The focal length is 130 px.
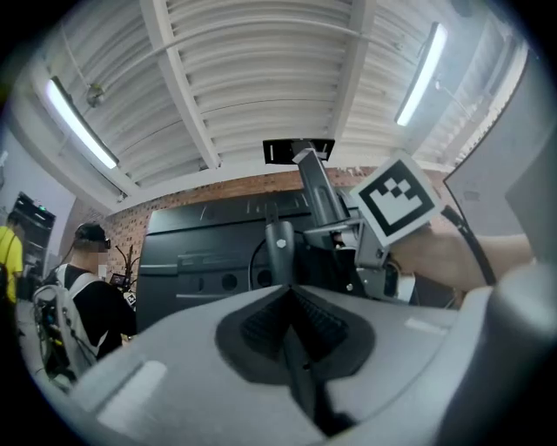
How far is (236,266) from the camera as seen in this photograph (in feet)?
0.73

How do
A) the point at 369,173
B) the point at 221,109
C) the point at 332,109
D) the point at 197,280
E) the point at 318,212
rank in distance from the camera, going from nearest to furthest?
the point at 197,280 → the point at 318,212 → the point at 221,109 → the point at 332,109 → the point at 369,173

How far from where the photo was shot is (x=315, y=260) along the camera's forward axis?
0.755 ft

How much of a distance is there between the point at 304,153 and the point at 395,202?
308 millimetres

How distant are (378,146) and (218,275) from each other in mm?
2435

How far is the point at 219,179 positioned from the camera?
4.193 feet

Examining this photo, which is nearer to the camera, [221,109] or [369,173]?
[221,109]

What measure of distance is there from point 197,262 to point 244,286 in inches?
4.10

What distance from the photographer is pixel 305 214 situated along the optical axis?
38.0 cm

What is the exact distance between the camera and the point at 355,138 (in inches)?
57.14

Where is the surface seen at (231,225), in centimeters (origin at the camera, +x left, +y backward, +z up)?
(14.2, -35.6, -0.9)

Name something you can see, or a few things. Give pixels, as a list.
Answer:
- cable (251, 265)

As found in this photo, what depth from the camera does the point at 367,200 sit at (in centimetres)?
10.8

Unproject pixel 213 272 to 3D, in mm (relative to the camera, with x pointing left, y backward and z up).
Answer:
(125, -215, -92)

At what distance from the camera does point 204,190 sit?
3.962 ft

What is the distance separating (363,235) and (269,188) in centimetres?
116.2

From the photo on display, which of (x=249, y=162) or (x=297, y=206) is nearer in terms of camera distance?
(x=297, y=206)

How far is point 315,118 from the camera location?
119.3 cm
